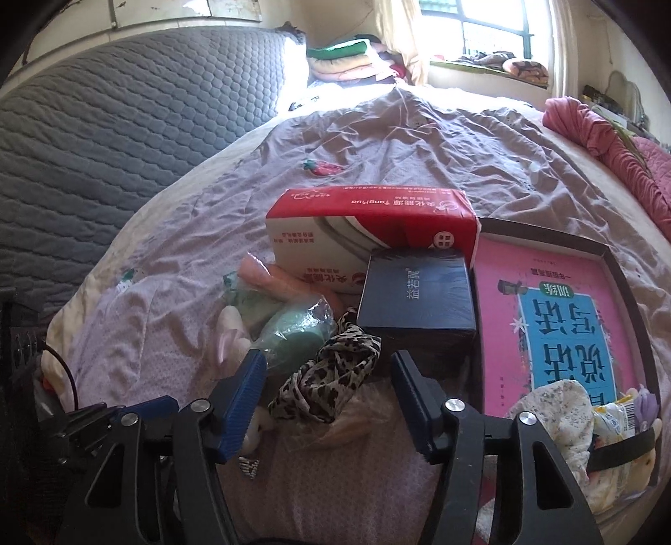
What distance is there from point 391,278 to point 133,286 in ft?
1.11

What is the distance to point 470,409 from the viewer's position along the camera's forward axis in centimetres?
6.7

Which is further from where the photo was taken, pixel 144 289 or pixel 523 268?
pixel 144 289

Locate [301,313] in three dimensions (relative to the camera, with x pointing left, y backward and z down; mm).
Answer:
(19, -165, 17)

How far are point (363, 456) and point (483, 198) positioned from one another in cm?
35.5

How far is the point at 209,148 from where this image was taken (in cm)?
66.0

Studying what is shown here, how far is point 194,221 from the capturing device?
0.35 meters

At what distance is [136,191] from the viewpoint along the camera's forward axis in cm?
45.5

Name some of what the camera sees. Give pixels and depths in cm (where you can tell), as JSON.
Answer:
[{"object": "dark box", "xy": [415, 289], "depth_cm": 15.9}, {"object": "pink book", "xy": [545, 310], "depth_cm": 18.0}, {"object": "floral cloth", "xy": [562, 411]}, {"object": "dark tray", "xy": [617, 268]}, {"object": "clear bag", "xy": [294, 331]}, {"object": "leopard-print scarf", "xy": [331, 373], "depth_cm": 11.7}]

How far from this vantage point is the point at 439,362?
159mm

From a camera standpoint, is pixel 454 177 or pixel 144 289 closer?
pixel 144 289

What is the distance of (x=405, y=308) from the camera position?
152 millimetres

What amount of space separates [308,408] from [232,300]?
5.80 inches

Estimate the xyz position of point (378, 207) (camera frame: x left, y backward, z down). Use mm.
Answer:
(-37, -191, -62)

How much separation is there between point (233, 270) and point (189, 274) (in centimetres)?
6.0

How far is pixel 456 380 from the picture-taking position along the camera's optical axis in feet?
0.55

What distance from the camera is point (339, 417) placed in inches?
5.44

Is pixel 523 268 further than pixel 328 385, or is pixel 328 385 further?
pixel 523 268
